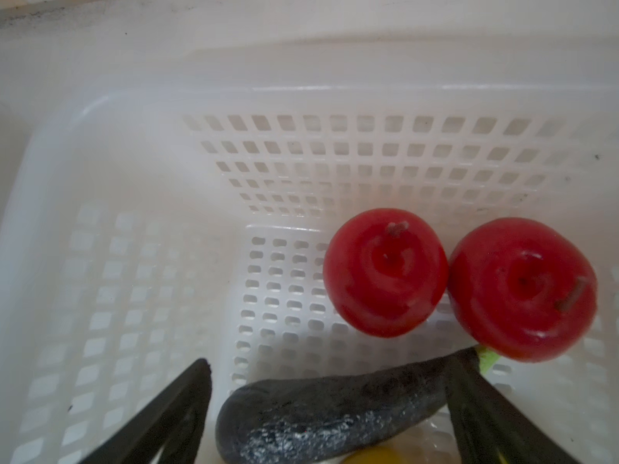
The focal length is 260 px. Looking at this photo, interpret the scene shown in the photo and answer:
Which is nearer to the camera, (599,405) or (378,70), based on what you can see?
(378,70)

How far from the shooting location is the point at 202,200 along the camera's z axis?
0.155 meters

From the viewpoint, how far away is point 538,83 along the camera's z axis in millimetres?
72

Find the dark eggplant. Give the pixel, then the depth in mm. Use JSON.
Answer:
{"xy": [330, 410], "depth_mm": 131}

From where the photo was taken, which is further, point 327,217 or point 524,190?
point 327,217

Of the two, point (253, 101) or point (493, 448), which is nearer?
point (493, 448)

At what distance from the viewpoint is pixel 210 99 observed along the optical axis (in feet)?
0.331

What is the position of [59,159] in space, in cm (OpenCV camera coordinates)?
(-9.6, -2.6, 10.9)

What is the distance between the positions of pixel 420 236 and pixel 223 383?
6.01 inches

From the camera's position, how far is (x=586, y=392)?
0.374 ft

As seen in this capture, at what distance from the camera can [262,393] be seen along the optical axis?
14.2 centimetres

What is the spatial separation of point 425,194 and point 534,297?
62 mm

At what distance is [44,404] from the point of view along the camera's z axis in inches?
4.24

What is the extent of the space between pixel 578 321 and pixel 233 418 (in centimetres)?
16.2

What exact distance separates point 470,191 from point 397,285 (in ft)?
0.183

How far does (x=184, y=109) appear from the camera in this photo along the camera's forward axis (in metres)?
0.107

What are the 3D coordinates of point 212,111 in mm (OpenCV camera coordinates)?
(-38, -45, 105)

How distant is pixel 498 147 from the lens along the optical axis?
9.4 centimetres
